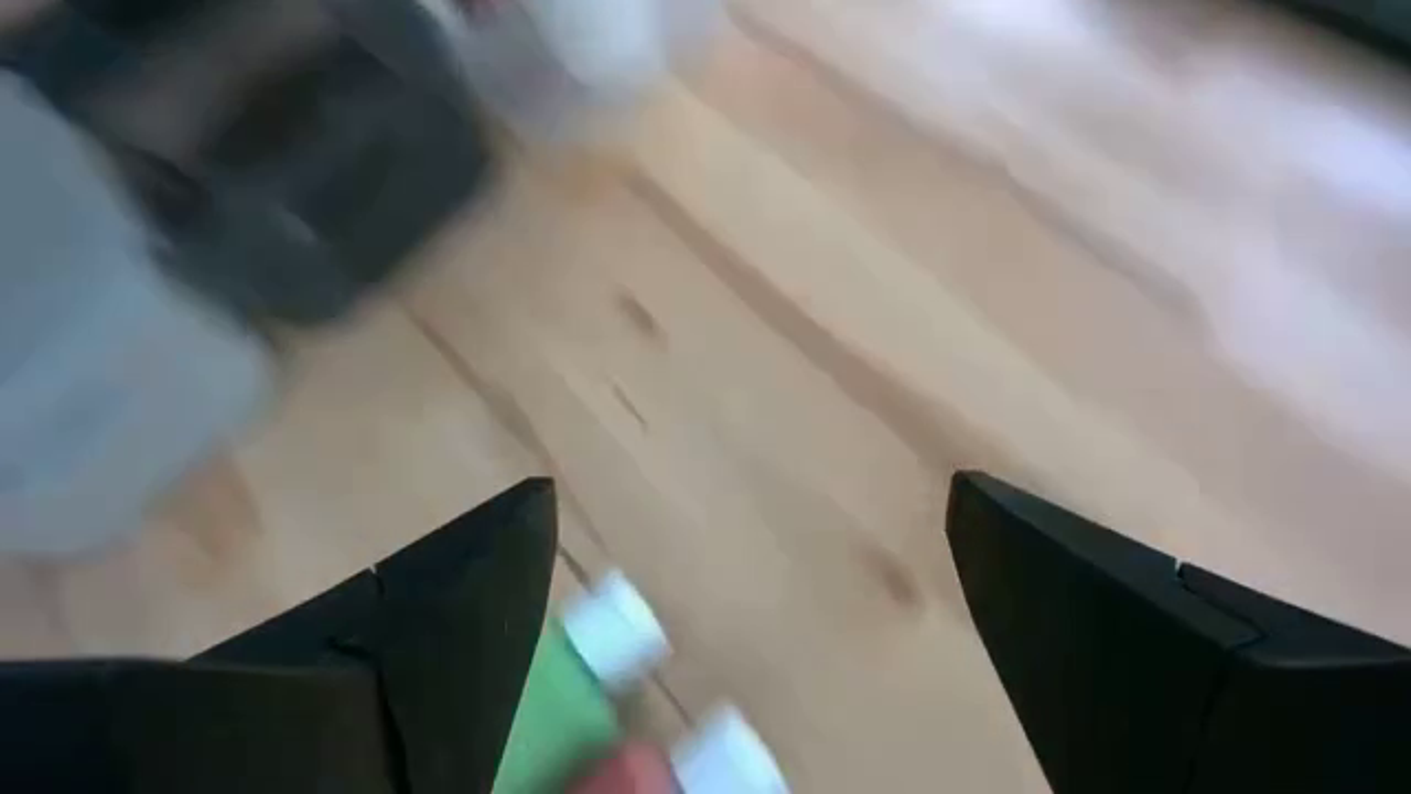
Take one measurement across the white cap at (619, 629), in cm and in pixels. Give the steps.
Physical size ≈ 2.5 cm
Endpoints: (582, 657), (649, 607)
Apparent size = √((649 − 582)² + (657 − 607)²) = 84 px
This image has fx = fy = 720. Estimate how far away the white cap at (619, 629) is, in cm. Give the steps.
Depth = focal length × physical size ÷ apparent size = 720 × 2.5 ÷ 84 = 21.4 cm
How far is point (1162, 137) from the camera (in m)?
0.285
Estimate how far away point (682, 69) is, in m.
0.347
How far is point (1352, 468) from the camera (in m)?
0.229
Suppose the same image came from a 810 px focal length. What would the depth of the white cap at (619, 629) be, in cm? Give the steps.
Depth = focal length × physical size ÷ apparent size = 810 × 2.5 ÷ 84 = 24.1 cm
